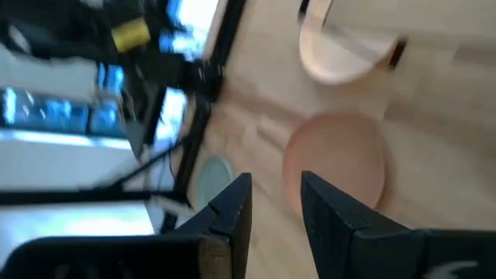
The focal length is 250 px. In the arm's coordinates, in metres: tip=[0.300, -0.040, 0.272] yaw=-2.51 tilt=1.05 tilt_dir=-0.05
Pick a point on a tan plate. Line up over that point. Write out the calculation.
Tan plate: at (333, 158)
Spot straight below the gripper: (469, 190)
Offset right in the image ≈ -0.167 m
Offset up in the image ≈ 0.055 m
Image right, in the arm's axes = (cos(yaw), sin(yaw)) = (cos(-2.51), sin(-2.51)) = (-0.807, -0.590)
Image up, in the arm's axes = (-sin(yaw), cos(yaw)) = (0.590, -0.807)
Move = offset right · image right + offset up · image up = -0.167 · (-0.807, -0.590) + 0.055 · (0.590, -0.807) = (0.167, 0.054) m
New position = tip + move = (0.300, -0.040) + (0.167, 0.054) = (0.467, 0.014) m
Distance to move = √(0.167² + 0.054²) = 0.176 m
Lined up already (within 0.02 m)? 0.176 ≥ 0.02, so no
